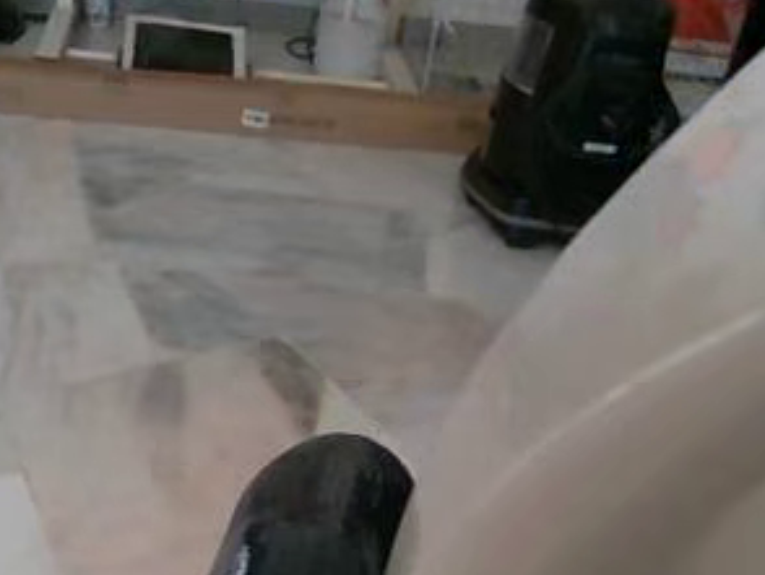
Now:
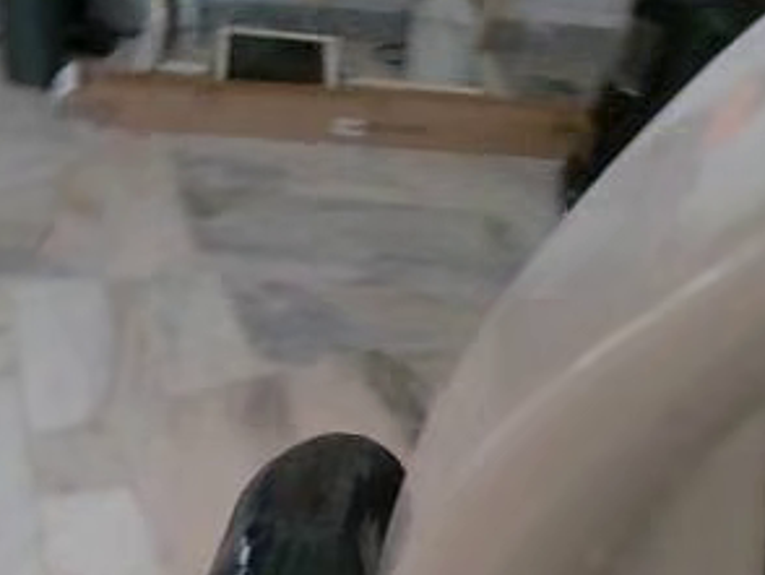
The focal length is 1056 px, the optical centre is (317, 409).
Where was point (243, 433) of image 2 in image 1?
[138, 420]
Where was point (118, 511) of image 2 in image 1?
[7, 496]
